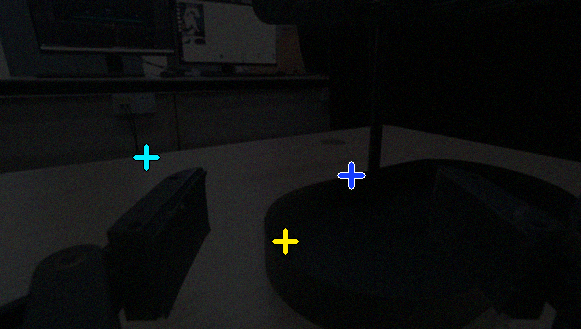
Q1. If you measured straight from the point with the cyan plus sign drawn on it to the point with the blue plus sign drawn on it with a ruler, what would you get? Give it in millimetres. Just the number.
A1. 342

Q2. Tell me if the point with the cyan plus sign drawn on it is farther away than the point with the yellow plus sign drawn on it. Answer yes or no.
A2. Yes

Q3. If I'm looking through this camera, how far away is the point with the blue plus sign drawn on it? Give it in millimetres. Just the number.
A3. 300

